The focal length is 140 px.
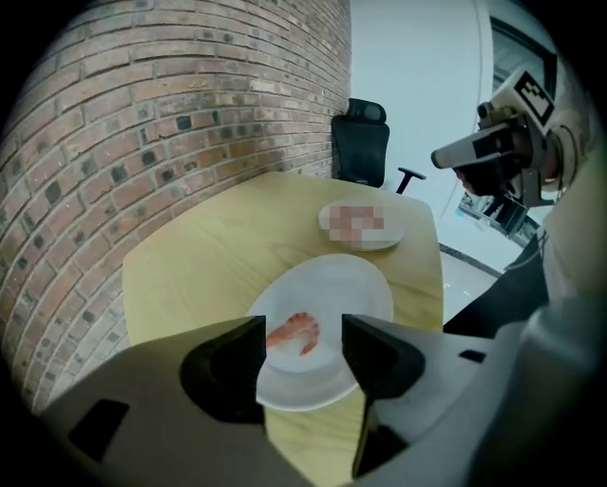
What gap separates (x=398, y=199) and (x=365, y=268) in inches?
11.48

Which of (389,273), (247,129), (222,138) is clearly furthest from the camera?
(247,129)

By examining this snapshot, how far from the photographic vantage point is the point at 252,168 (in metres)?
0.521

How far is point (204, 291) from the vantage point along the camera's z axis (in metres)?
0.167

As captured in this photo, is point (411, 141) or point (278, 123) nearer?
point (278, 123)

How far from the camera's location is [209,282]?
17.9cm

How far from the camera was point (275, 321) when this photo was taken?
5.24 inches

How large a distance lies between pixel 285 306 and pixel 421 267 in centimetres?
19.8

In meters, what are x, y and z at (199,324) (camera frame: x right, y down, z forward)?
(-0.123, 0.095, 0.133)

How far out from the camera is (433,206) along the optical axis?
1.044 m

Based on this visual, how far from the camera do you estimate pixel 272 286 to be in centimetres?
15.4

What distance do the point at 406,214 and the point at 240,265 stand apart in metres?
0.349

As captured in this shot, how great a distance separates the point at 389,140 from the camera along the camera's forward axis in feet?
3.171

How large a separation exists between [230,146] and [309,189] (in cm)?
32.2

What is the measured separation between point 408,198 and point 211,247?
19.51 inches

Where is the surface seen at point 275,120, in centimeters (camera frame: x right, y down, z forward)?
(-12.3, -52.6, 49.7)

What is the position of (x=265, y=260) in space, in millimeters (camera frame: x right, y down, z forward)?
(-55, 24, 205)

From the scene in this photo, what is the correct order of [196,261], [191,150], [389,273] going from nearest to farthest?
1. [389,273]
2. [196,261]
3. [191,150]

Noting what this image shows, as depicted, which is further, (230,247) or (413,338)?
(230,247)

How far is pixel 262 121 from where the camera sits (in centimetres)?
45.4

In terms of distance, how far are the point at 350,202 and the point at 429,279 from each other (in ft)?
0.695

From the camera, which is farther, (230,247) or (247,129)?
(247,129)

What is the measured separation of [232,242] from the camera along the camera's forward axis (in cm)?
24.0
